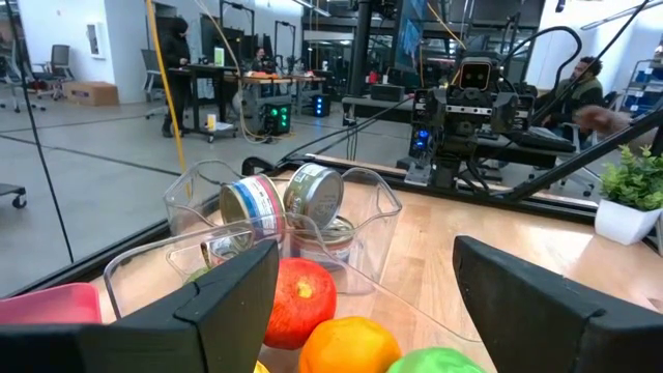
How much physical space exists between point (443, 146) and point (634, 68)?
5326 millimetres

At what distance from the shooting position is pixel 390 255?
0.476 meters

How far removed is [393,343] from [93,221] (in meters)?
2.525

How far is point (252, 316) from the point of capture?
0.082m

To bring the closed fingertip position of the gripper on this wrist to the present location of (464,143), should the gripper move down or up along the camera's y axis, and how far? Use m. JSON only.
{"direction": "up", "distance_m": 0.113}

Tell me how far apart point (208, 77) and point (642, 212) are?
4702 mm

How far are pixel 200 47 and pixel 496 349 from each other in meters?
5.155

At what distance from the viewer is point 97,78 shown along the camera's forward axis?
550.3 cm

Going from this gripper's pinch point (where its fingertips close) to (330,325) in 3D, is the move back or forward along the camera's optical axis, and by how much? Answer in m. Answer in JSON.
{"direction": "forward", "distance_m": 0.134}

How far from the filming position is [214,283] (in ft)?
0.242

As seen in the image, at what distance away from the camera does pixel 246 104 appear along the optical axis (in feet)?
15.742

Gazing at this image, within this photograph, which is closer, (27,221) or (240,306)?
(240,306)

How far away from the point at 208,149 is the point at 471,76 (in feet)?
12.738

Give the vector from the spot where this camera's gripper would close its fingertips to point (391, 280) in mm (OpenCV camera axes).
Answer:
(61, 94, 309)

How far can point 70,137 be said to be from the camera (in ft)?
13.231

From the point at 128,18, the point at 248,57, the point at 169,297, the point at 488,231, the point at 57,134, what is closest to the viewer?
the point at 169,297

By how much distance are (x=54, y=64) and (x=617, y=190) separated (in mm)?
7286

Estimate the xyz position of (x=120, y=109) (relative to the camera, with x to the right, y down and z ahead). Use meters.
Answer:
(-3.529, -1.331, 5.494)

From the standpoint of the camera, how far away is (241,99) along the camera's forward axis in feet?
15.411

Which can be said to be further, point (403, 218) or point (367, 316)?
point (403, 218)

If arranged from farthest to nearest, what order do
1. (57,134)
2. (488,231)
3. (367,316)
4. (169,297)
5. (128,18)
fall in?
(128,18) → (57,134) → (488,231) → (367,316) → (169,297)

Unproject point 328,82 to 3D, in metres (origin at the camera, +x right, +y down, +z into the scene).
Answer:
(-0.090, -1.794, 5.595)

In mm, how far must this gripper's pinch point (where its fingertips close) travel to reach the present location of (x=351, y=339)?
147

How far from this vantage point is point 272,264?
3.91 inches

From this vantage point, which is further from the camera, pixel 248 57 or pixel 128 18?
pixel 128 18

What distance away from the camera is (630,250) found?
1.835ft

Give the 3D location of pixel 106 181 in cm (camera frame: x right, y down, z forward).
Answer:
(-193.4, -6.8, 281.9)
